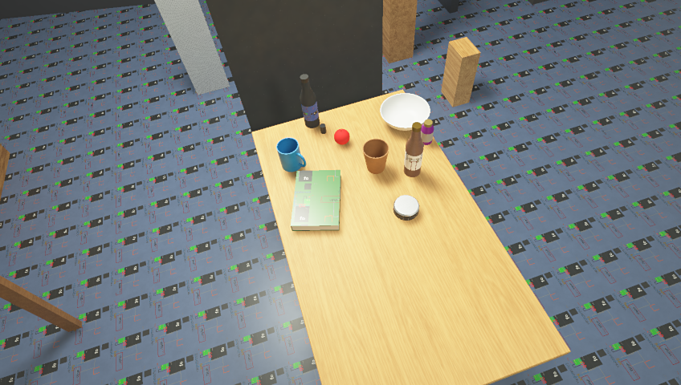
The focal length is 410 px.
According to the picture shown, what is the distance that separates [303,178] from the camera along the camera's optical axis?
146.7 centimetres

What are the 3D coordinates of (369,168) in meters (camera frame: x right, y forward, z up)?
(0.104, 1.474, 0.087)

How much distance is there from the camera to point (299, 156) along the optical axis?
1.462 m

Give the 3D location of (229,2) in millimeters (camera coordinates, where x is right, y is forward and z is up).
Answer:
(-403, 1502, 690)

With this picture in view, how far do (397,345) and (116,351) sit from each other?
162.1 centimetres

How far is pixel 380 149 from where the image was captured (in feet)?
4.872

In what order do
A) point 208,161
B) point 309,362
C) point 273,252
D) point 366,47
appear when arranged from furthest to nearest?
point 208,161 → point 273,252 → point 309,362 → point 366,47

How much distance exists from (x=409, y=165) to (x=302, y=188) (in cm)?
37.7

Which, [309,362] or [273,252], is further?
[273,252]

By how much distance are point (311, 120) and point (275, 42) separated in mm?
370

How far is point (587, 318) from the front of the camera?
2.000 metres

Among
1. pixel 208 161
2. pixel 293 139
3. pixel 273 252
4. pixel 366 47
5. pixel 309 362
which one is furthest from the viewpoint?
pixel 208 161

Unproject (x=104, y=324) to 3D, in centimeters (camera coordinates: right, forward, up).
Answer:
(-122.7, 216.0, -68.8)

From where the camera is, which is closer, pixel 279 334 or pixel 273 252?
pixel 279 334

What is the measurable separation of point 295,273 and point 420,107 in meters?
0.820

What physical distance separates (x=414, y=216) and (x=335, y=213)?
0.261 metres

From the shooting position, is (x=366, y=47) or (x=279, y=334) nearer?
(x=366, y=47)

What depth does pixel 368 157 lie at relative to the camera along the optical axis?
4.647 feet

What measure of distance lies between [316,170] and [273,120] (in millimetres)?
629

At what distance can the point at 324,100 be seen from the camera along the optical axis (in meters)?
2.007

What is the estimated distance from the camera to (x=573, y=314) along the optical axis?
2015mm

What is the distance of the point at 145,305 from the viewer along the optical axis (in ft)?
7.228

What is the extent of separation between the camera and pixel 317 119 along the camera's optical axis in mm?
1632
